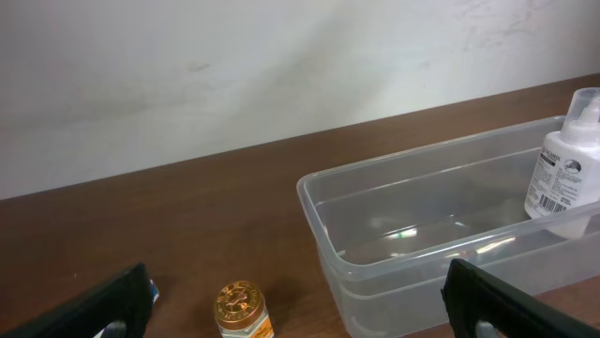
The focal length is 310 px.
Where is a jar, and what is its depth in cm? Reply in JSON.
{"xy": [240, 308], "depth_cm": 23.2}
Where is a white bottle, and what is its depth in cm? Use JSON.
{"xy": [565, 179], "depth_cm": 26.8}
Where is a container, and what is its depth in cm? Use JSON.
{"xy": [415, 207], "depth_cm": 34.2}
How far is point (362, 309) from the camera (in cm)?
21.6
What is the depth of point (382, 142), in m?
0.564
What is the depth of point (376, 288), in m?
0.202
